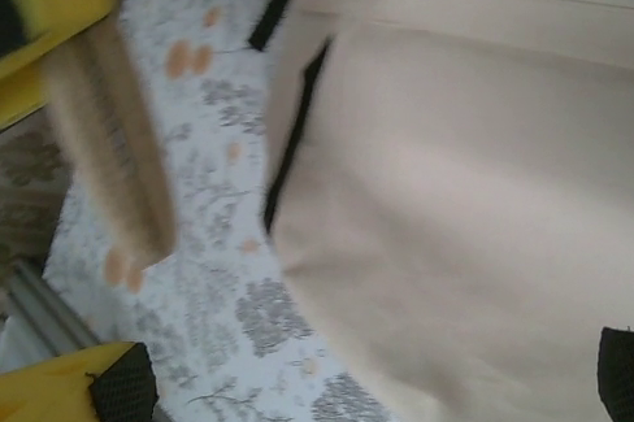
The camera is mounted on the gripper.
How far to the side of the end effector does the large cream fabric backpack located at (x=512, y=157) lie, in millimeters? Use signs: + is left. -56
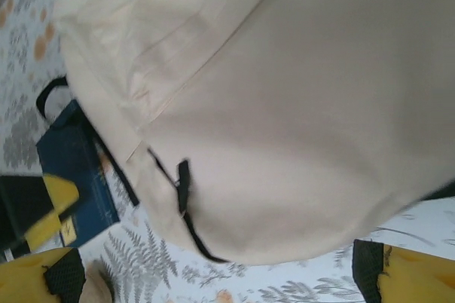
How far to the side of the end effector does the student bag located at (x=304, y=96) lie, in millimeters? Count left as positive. -53
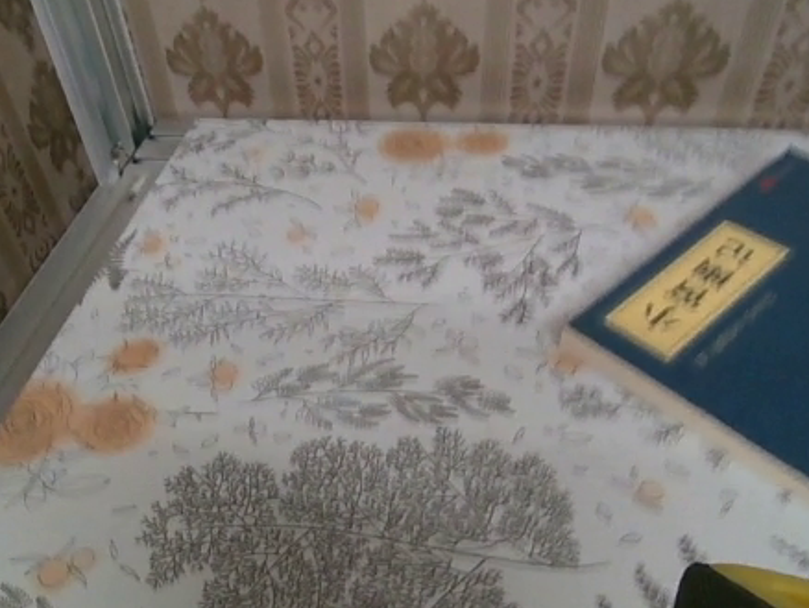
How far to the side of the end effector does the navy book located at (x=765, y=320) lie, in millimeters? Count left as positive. -182
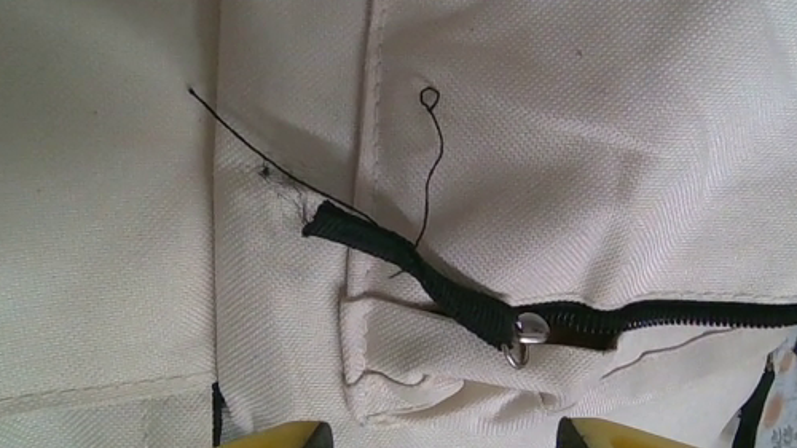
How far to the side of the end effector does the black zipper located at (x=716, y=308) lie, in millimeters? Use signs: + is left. -71
